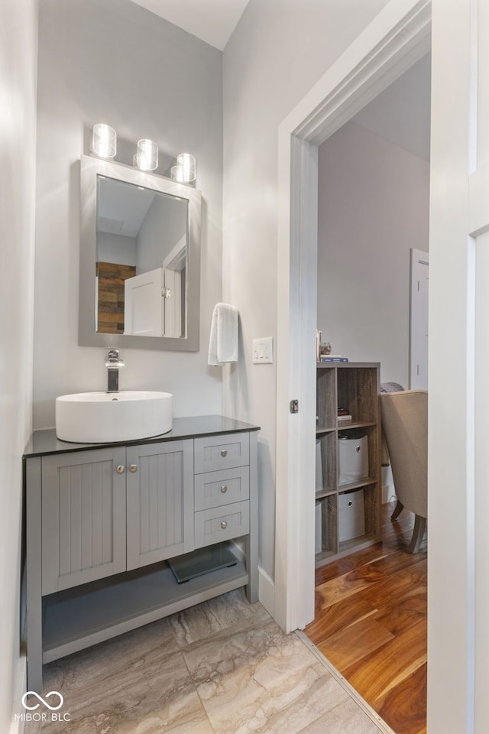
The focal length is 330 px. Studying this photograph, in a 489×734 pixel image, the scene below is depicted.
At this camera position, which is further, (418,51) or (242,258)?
(242,258)

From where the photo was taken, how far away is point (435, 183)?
750 millimetres

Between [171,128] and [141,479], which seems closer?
[141,479]

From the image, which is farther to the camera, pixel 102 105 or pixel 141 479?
pixel 102 105

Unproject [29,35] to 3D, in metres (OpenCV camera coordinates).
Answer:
(-0.70, -1.08, 1.08)

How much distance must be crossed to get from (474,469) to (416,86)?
101 inches

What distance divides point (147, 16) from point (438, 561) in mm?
2592

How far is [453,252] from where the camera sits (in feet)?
2.33

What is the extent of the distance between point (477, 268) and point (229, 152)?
1.61m

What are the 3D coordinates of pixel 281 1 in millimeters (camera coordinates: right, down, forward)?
(154, -1520, 1381)

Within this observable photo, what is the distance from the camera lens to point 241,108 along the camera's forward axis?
1.71 m

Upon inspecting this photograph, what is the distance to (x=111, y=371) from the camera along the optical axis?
1.53 metres

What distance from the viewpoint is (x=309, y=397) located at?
1345mm

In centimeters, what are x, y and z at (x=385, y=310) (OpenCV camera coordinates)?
(113, -45, 266)

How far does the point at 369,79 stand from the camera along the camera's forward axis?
1.02 meters

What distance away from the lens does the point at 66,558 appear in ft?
3.60

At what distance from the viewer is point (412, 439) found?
179 centimetres

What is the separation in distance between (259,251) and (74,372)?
3.28 ft

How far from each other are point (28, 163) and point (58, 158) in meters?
0.35

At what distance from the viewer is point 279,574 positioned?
136 centimetres

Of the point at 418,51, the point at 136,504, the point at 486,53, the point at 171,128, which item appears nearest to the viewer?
the point at 486,53

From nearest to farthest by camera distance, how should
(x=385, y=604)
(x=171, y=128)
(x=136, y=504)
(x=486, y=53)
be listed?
1. (x=486, y=53)
2. (x=136, y=504)
3. (x=385, y=604)
4. (x=171, y=128)

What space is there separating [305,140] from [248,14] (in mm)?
921
